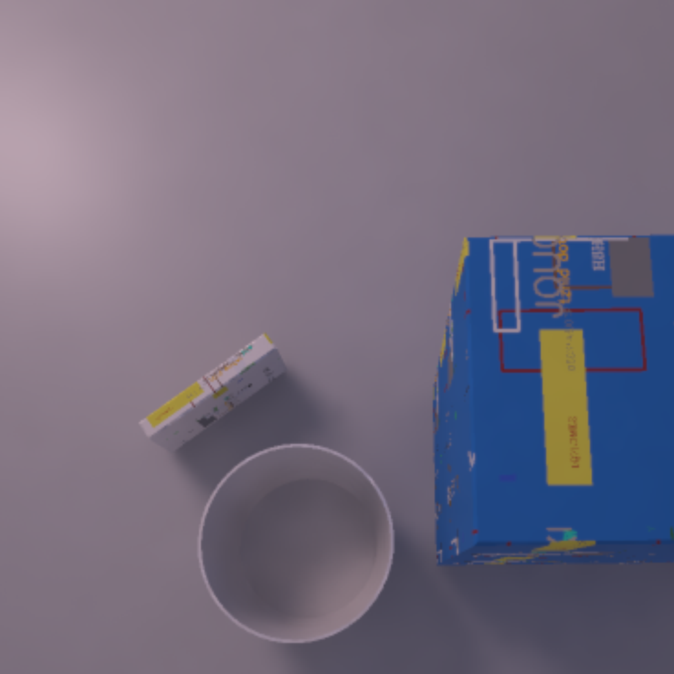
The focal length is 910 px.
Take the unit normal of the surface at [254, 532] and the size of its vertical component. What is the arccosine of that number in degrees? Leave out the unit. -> 1
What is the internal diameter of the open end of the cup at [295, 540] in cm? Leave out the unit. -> 7
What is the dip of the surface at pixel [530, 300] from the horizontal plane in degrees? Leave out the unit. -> 0
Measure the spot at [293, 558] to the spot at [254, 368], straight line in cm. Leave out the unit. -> 8
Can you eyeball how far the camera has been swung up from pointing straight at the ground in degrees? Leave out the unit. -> 16
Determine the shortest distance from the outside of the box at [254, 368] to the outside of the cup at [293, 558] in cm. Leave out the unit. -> 3
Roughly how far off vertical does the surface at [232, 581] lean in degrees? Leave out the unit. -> 9
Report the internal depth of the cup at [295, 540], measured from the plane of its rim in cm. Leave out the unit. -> 5
